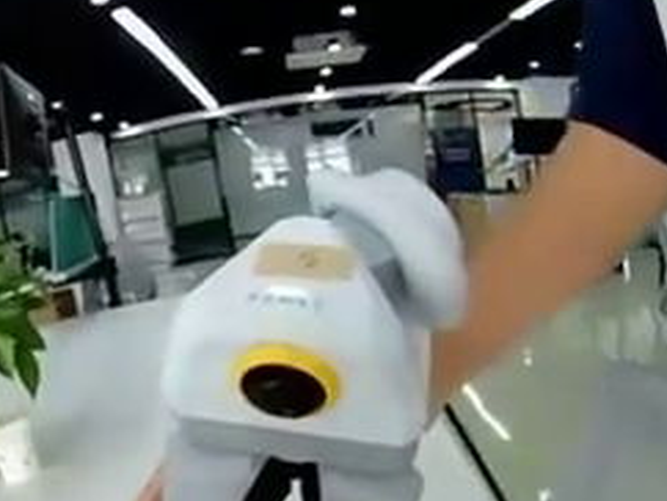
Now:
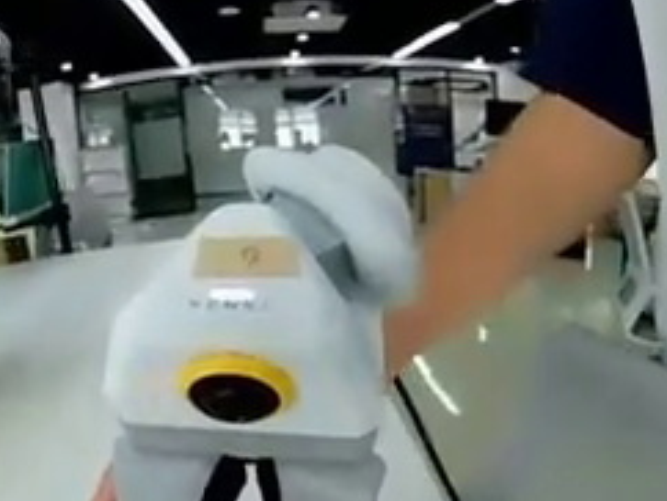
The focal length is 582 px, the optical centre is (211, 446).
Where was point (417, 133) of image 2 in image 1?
[447, 158]
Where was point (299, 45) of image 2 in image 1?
[322, 79]
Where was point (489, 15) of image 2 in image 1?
[505, 32]
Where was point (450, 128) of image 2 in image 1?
[478, 150]
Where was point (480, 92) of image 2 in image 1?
[504, 110]
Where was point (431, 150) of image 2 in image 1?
[461, 174]
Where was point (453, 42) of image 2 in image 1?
[473, 63]
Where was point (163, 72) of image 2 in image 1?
[192, 116]
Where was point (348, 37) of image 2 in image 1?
[370, 67]
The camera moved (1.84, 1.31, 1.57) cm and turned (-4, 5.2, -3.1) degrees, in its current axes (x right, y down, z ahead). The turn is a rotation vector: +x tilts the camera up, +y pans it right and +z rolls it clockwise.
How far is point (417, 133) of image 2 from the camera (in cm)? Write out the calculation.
Match in image 1: (447, 158)
Lens distortion: too large to triangulate
Depth by eye ≈ 483.0 cm
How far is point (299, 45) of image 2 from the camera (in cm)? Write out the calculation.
Match in image 1: (322, 79)
Lens distortion: too large to triangulate
Depth by eye ≈ 460.6 cm
